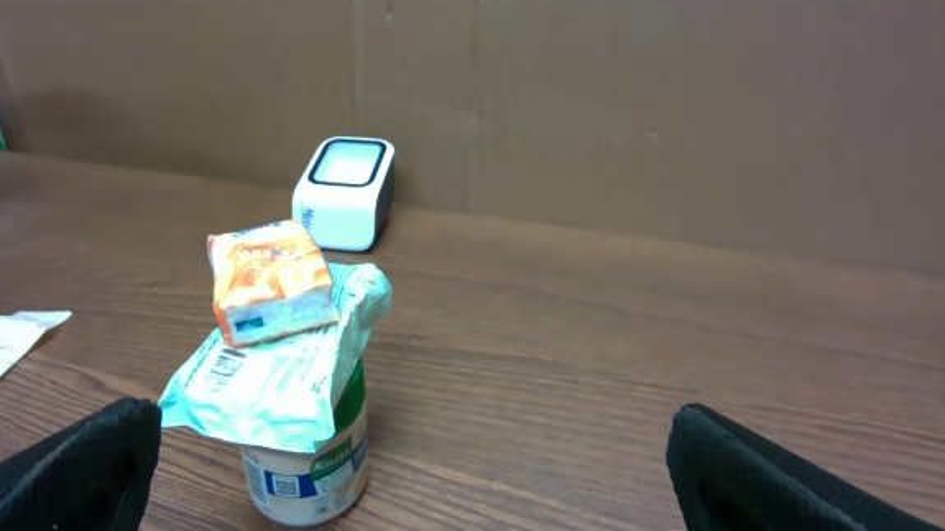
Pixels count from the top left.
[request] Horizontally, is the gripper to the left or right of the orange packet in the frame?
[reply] right
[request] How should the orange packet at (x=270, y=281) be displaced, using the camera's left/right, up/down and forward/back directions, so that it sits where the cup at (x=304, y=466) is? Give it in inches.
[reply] right 0.6, down 3.4 and forward 0.2
